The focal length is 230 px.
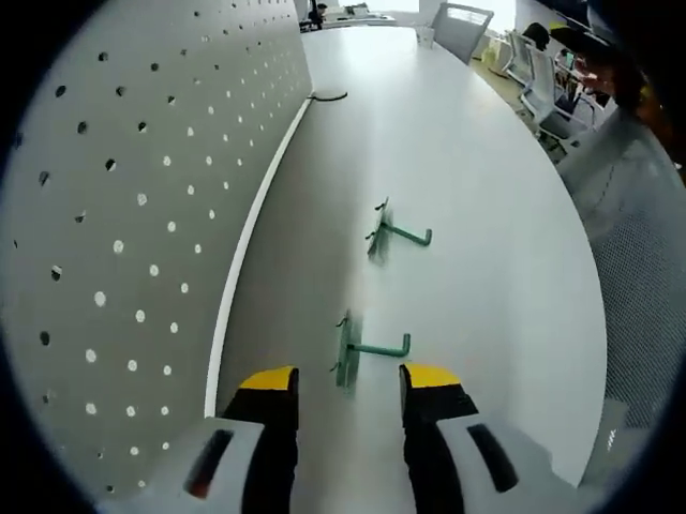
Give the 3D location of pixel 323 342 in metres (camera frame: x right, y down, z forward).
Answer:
(-0.015, 0.051, 0.137)

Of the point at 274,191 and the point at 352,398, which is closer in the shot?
the point at 352,398

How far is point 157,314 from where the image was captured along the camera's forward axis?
0.278 feet

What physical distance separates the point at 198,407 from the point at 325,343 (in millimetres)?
103

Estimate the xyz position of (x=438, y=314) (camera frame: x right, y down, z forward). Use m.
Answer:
(0.060, 0.034, 0.136)

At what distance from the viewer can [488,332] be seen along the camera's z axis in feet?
0.414

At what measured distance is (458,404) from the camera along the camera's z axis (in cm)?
6.5

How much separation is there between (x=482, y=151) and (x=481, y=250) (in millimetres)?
136

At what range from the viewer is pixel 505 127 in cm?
22.5

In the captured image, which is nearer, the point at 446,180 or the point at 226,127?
the point at 226,127

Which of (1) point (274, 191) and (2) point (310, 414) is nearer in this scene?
(2) point (310, 414)

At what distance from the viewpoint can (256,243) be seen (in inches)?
6.88

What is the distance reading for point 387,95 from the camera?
0.888ft

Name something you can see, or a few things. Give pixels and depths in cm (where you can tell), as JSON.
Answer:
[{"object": "white counter", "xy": [482, 214], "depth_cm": 16.5}, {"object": "pegboard", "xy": [129, 214]}]

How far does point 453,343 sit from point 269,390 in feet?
0.364

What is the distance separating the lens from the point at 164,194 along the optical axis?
8.6cm

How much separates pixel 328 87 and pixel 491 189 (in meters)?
0.312

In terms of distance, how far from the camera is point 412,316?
13.8 cm
